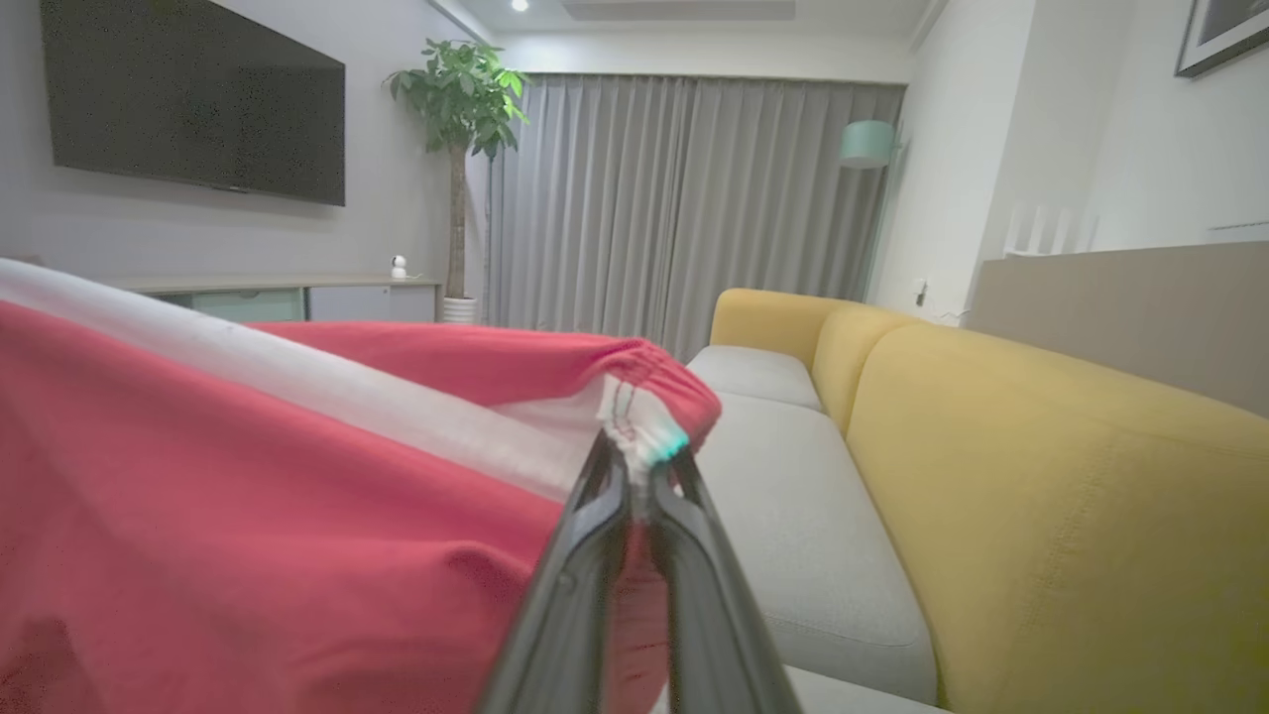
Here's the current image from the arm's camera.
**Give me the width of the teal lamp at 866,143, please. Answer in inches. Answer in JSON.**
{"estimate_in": 11.7}

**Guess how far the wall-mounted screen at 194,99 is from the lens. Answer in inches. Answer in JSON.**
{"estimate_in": 71.5}

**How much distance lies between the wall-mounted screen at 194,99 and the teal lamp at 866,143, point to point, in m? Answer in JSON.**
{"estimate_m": 3.213}

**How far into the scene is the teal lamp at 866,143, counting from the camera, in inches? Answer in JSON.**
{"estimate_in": 109.0}

